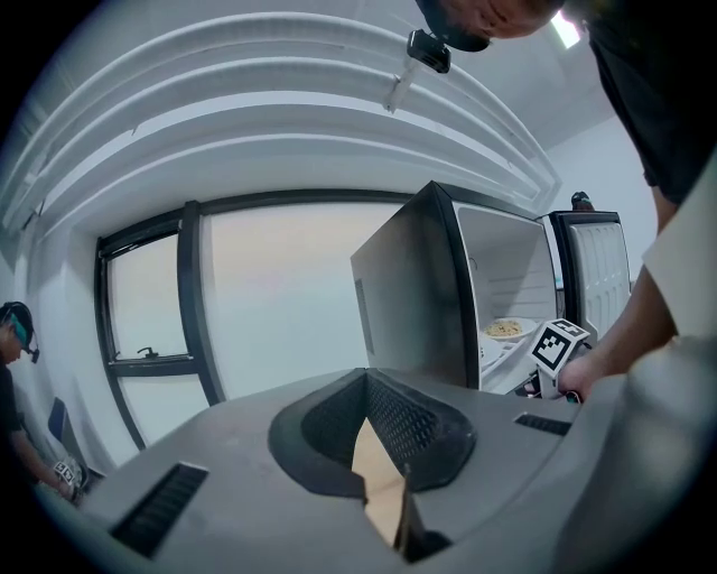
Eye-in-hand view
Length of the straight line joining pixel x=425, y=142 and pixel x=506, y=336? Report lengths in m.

about 1.18 meters

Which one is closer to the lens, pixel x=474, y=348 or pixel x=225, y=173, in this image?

pixel x=474, y=348

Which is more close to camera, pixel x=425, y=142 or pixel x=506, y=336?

pixel x=506, y=336

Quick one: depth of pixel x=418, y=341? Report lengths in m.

about 0.23 meters

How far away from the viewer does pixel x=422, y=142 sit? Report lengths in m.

about 0.85 meters

